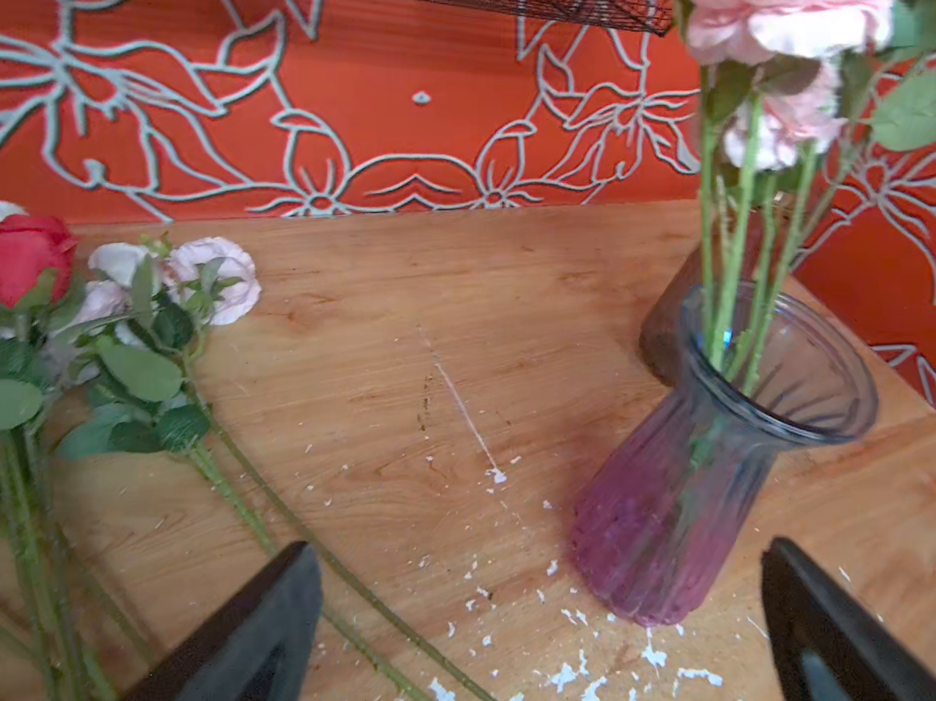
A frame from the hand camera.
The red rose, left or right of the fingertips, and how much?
30.8 cm to the left
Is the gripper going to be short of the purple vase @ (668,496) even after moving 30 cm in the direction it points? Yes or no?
no
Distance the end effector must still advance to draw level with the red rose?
21.6 cm
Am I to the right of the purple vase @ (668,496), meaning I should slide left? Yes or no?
no
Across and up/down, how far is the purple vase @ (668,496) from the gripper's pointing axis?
7.8 cm to the right; 14.2 cm down
